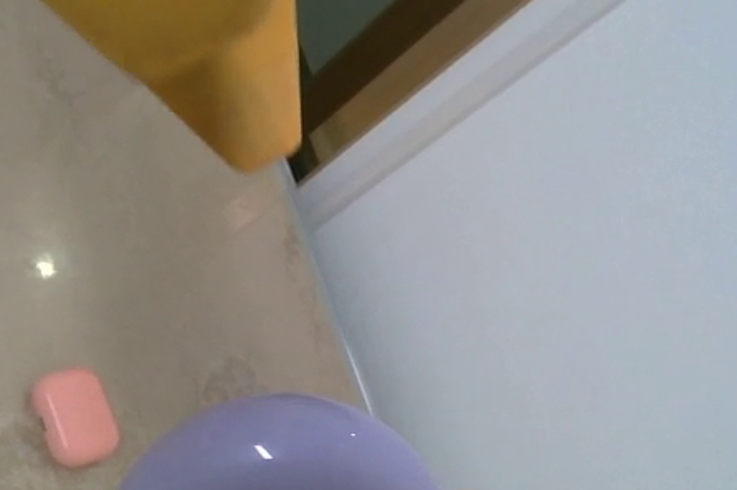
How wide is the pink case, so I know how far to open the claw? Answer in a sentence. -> A gripper closing on the pink case needs an opening of about 4.1 centimeters.
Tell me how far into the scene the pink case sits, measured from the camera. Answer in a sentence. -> The range from the camera to the pink case is 39.1 centimeters.
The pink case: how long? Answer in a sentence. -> The maximum extent of the pink case is roughly 5.8 centimeters.
